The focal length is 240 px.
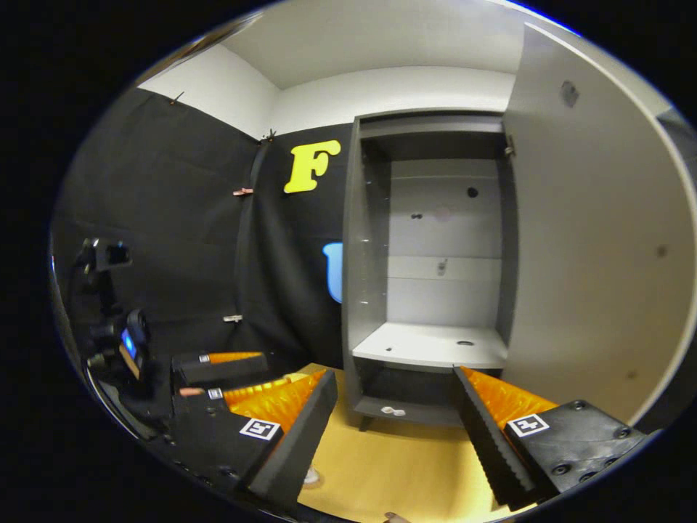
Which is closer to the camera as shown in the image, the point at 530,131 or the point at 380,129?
the point at 530,131

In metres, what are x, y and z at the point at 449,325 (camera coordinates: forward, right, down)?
(0.644, 0.306, 0.227)

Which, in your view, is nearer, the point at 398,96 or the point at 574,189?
the point at 574,189

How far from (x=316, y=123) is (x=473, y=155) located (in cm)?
94.0

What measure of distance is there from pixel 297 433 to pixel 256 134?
1.565 metres

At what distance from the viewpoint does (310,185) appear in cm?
103.1

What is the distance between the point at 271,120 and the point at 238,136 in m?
0.354

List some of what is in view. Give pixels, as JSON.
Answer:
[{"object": "open cabinet door", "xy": [593, 248]}]

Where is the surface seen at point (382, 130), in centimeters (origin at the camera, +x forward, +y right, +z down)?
(47.9, 6.5, -35.9)

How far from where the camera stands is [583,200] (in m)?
0.145

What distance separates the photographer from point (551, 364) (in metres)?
0.184

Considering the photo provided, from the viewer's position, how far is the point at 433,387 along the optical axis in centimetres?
57.7

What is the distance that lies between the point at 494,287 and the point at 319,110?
54.99 inches

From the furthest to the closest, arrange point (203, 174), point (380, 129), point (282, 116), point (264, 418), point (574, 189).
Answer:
1. point (282, 116)
2. point (203, 174)
3. point (380, 129)
4. point (574, 189)
5. point (264, 418)

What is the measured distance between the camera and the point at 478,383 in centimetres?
10.0

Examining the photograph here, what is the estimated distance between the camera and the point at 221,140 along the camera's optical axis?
0.937 meters

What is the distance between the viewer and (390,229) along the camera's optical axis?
2.458ft

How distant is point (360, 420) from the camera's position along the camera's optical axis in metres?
0.529
